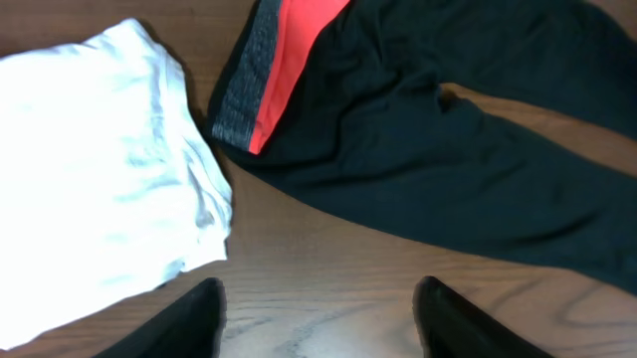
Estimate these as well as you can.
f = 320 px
Out of point <457, 183> and point <179, 189>, closest to the camera is point <179, 189>.
From the lens, point <68, 193> is about 0.239 m away.
Point <13, 152> is at a depth of 0.232 m.
The extra depth of point <571, 245> over point <25, 201> is 0.144 m.
The camera is separated from point <19, 56> by 0.246 m.
A straight line from point <13, 152> to point <457, 183> would be 0.399 m long.
